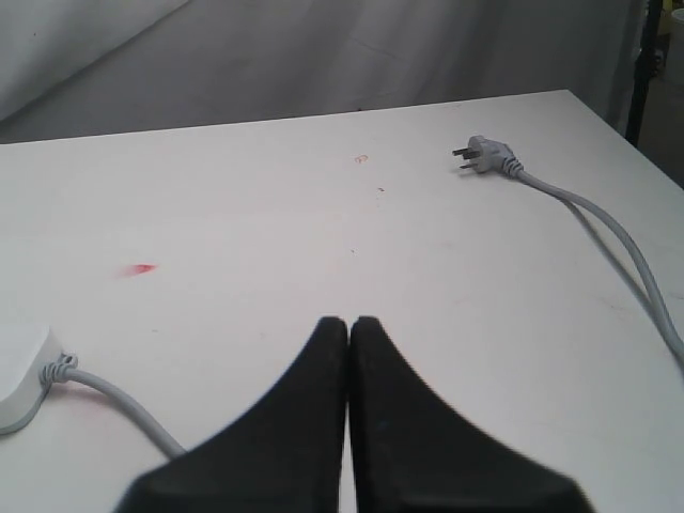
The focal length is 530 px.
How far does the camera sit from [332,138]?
0.610 m

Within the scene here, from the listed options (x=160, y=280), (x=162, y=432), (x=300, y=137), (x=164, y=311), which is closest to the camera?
(x=162, y=432)

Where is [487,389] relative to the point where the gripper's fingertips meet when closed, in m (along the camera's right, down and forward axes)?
(0.085, 0.058, 0.193)

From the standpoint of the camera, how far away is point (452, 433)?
0.070 meters

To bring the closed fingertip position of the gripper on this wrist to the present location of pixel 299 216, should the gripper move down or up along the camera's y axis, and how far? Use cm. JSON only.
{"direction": "up", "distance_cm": 5.0}

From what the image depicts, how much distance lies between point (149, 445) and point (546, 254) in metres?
0.307

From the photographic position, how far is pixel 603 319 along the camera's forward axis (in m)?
0.352

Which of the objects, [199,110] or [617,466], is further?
[199,110]

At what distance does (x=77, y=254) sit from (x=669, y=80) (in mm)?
2819

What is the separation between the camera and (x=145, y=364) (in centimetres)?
34.8

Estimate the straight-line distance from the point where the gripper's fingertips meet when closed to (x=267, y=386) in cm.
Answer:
21.9

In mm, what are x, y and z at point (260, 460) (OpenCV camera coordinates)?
(-9, 26, 61)

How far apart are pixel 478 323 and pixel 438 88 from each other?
678mm

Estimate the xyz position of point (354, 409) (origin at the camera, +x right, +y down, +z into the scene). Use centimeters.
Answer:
(0.2, 3.3, 9.9)

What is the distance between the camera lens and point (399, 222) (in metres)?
0.459

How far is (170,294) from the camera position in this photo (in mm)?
404

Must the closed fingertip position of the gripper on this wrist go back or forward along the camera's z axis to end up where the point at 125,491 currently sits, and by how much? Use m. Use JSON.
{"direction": "forward", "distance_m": 0.156}

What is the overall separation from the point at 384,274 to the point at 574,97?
400 millimetres

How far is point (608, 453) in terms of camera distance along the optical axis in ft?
0.909

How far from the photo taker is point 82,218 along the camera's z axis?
1.663 ft

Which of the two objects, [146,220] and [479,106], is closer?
[146,220]

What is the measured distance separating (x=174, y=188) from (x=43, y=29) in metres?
0.494

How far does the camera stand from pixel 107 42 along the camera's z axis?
2.798 feet

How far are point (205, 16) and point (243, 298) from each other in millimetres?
623

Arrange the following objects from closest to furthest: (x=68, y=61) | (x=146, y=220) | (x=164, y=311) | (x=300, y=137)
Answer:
(x=164, y=311) < (x=146, y=220) < (x=300, y=137) < (x=68, y=61)

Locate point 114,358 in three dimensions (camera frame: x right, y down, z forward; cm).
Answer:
(-15.1, 8.3, 35.5)

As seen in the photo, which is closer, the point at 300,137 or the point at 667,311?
the point at 667,311
